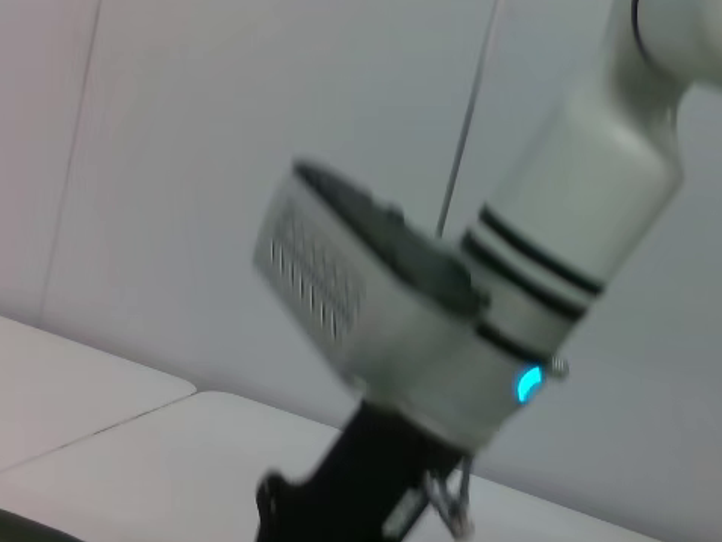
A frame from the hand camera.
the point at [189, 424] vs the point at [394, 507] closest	the point at [394, 507]
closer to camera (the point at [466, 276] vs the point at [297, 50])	the point at [466, 276]
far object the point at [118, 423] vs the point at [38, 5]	the point at [38, 5]
